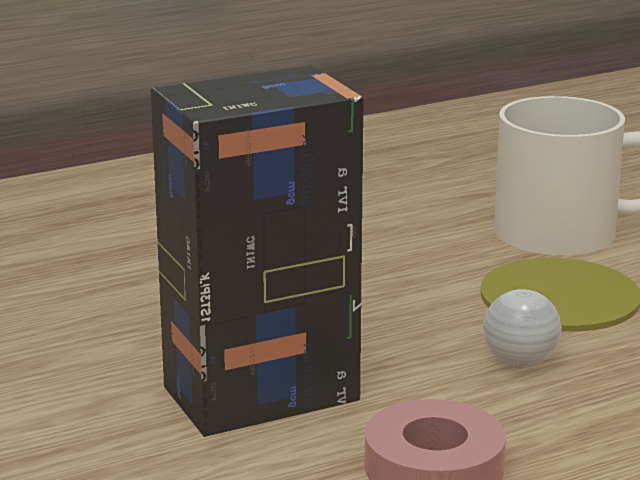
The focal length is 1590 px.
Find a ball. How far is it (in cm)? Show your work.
Position in the image: (522, 328)
Endpoints: (483, 328), (560, 328)
Apparent size = 560 − 483 = 77 px
True size ≈ 4.2 cm
Depth = focal length × true size / apparent size = 1590 × 4.2 / 77 = 86.7 cm
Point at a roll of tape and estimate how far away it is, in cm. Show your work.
Position in the image: (434, 442)
Endpoints: (365, 439), (505, 439)
Apparent size = 505 − 365 = 140 px
True size ≈ 6.8 cm
Depth = focal length × true size / apparent size = 1590 × 6.8 / 140 = 77.2 cm
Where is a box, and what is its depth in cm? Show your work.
Position in the image: (259, 245)
Endpoints: (256, 73), (271, 420)
Apparent size = √((271 − 256)² + (420 − 73)²) = 347 px
True size ≈ 17.9 cm
Depth = focal length × true size / apparent size = 1590 × 17.9 / 347 = 82.0 cm
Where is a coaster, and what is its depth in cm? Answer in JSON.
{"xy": [569, 290], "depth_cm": 96.4}
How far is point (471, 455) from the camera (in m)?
0.759
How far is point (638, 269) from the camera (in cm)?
100.2
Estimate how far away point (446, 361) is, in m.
0.888
